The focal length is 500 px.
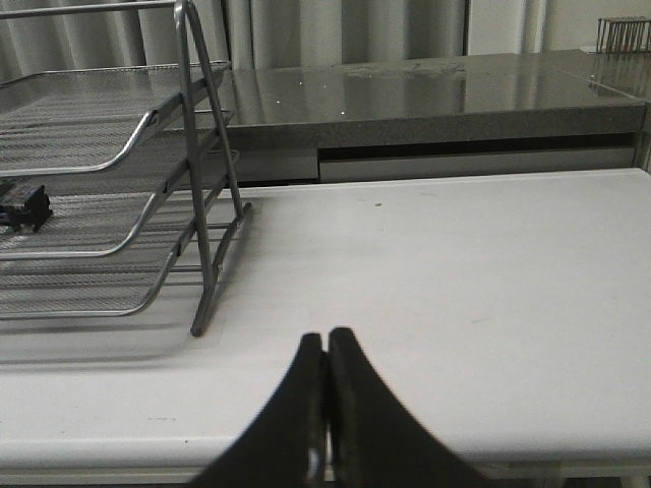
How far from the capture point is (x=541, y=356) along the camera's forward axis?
38.7cm

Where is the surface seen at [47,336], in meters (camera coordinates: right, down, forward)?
(-0.245, 0.092, 0.450)

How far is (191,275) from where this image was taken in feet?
1.74

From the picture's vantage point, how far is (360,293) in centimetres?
48.2

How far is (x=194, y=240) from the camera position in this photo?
0.57 m

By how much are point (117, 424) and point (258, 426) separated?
0.33 metres

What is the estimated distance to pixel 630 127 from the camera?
699mm

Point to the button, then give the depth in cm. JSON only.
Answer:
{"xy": [23, 205], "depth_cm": 41.0}

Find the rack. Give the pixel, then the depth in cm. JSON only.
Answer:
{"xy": [112, 153], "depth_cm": 38.7}

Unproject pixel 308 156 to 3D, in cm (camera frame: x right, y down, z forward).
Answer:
(-2.0, -11.2, 73.7)

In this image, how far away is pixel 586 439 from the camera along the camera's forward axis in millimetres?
319

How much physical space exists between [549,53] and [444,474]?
129.3 centimetres

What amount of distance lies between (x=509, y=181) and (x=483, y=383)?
16.42 inches

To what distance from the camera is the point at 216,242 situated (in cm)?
57.1

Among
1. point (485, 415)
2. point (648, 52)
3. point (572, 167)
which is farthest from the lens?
point (648, 52)

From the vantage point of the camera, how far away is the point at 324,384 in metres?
0.09

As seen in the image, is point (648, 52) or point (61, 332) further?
point (648, 52)

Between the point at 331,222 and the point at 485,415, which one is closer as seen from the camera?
the point at 485,415

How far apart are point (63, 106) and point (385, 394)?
0.62 meters
